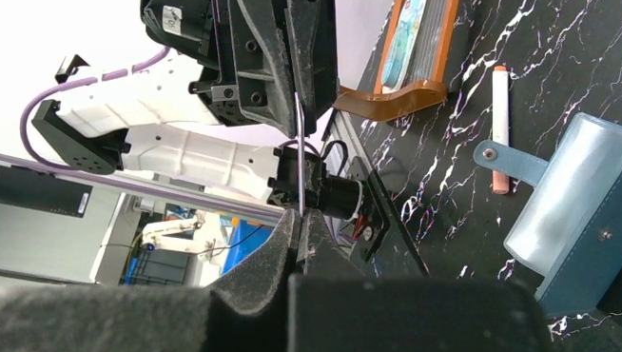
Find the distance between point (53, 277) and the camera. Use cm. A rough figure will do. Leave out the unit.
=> 298
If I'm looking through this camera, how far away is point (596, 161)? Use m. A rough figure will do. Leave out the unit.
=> 0.22
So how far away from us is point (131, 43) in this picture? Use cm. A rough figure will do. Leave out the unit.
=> 76
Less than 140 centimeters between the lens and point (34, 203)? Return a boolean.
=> true
